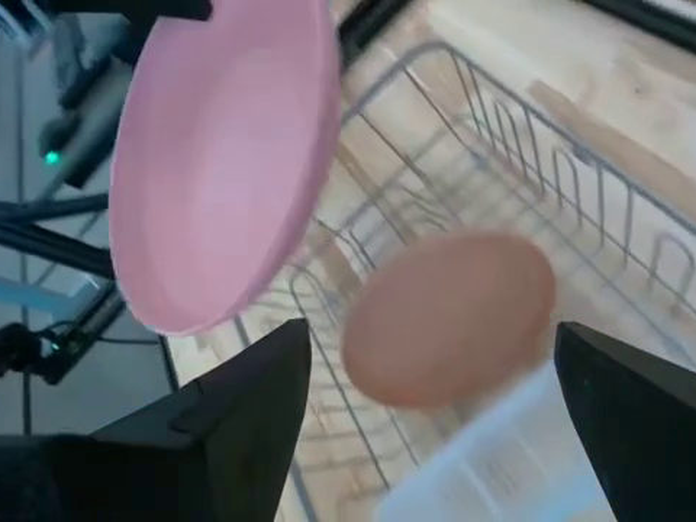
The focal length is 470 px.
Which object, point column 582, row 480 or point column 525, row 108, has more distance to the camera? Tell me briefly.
Point column 525, row 108, I'd say.

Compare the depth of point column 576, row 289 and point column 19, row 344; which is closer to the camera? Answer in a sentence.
I'd say point column 576, row 289.

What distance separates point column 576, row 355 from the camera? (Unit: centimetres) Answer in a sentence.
Point column 576, row 355 sits about 9.2 centimeters away.

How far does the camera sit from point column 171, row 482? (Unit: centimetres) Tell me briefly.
5.3 centimeters.

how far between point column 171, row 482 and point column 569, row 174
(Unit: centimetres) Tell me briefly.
About 47.9 centimeters.

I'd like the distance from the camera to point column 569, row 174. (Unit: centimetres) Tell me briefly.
45.2 centimeters or so.

